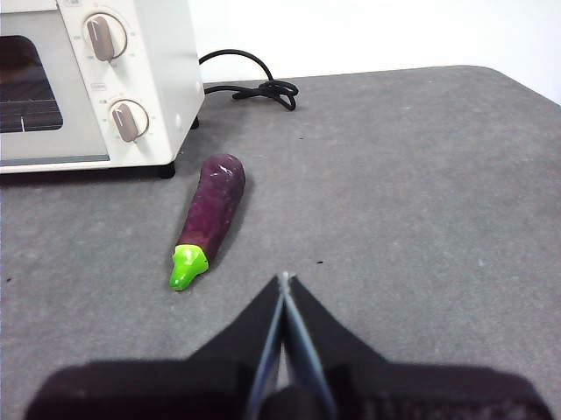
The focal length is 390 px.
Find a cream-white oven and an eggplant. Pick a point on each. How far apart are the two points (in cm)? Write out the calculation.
Cream-white oven: pixel (102, 91), depth ~ 36.4 cm
Eggplant: pixel (219, 192), depth ~ 34.5 cm
Offset in the image plane ~ 14.5 cm
Depth offset = 36.4 - 34.5 = 1.9 cm
Straight-line distance = sqrt(offset in the image plane**2 + depth offset**2) = sqrt(14.5**2 + 1.9**2) = 14.6 cm
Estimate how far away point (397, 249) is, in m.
0.326
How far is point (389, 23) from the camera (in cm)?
71.8
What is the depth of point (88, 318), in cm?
27.9
